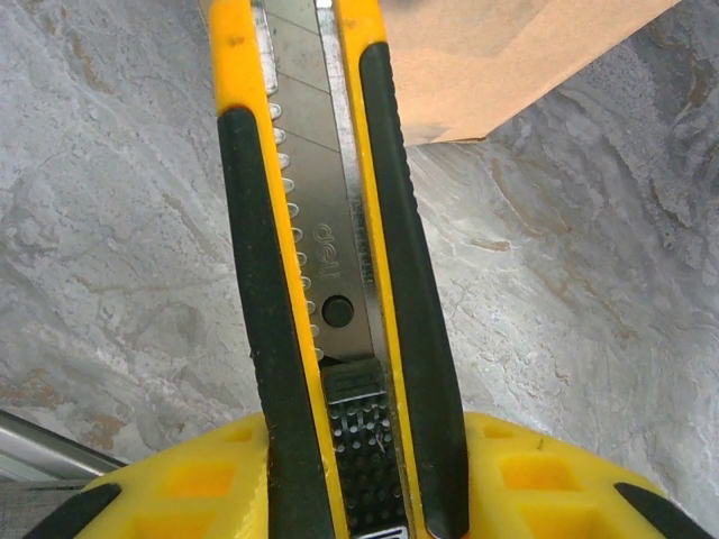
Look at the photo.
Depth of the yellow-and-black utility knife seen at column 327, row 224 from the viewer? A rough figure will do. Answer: 0.08 metres
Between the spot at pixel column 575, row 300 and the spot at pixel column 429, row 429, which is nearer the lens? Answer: the spot at pixel column 429, row 429
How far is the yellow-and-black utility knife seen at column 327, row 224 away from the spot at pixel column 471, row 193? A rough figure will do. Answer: 0.19 metres
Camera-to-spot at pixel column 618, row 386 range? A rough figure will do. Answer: 0.27 metres
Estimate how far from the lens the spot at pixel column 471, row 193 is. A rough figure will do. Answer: 0.25 metres
